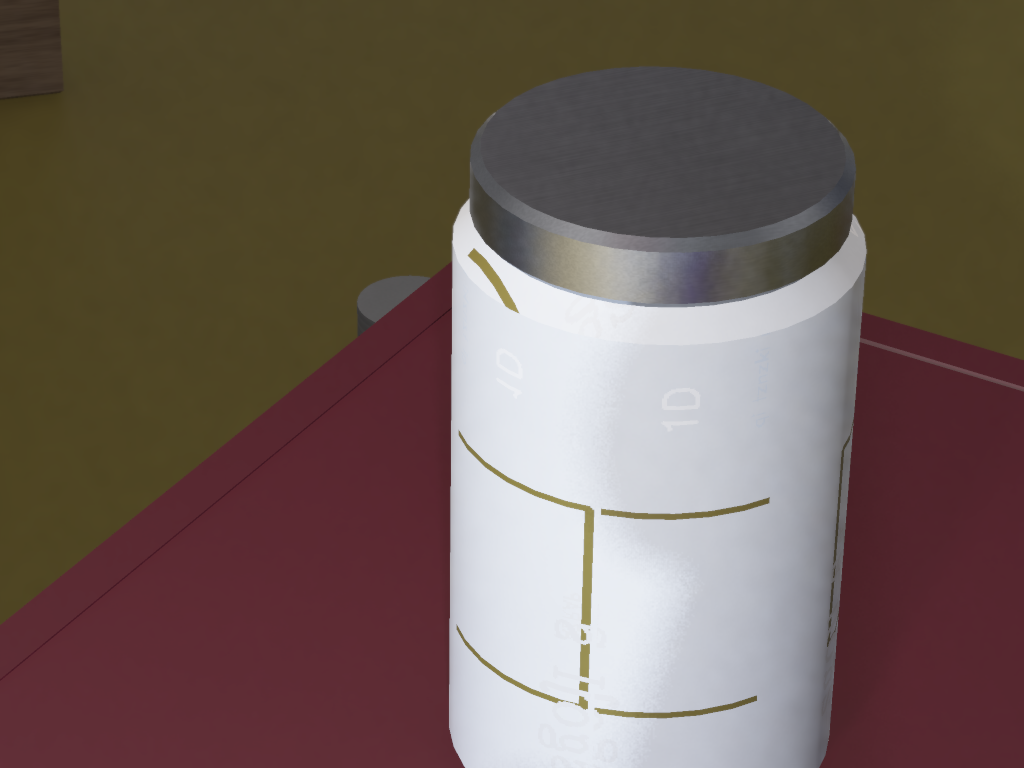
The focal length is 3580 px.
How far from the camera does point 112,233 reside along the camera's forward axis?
327.6 cm

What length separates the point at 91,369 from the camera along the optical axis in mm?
3072

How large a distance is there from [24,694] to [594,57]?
2852 millimetres

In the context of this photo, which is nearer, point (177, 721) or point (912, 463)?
point (177, 721)

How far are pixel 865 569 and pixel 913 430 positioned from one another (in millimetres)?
63

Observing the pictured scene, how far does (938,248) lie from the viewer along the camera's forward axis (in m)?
3.275

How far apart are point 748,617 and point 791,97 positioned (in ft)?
0.340

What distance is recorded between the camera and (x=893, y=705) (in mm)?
781

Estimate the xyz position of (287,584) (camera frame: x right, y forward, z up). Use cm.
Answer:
(-5.1, 81.6, -4.6)

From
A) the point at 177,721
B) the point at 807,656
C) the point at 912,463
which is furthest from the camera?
the point at 912,463

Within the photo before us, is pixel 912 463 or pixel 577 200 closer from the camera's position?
pixel 577 200

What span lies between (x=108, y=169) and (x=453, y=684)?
267.1cm

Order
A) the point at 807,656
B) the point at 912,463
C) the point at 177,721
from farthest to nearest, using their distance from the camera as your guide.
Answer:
the point at 912,463 → the point at 177,721 → the point at 807,656

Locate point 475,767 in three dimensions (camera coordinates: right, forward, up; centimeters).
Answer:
(-0.8, 74.5, -8.0)

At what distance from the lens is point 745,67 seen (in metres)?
3.584

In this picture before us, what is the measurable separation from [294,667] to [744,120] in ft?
0.561

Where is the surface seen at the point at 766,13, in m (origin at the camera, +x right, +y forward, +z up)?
(0.262, 3.690, 0.382)

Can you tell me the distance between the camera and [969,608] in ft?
2.665

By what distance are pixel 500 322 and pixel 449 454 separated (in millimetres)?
184

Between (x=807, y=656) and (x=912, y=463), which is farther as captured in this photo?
(x=912, y=463)

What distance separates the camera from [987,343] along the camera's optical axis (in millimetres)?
3132

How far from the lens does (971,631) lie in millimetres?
805

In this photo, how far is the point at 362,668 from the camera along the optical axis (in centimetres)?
78.9
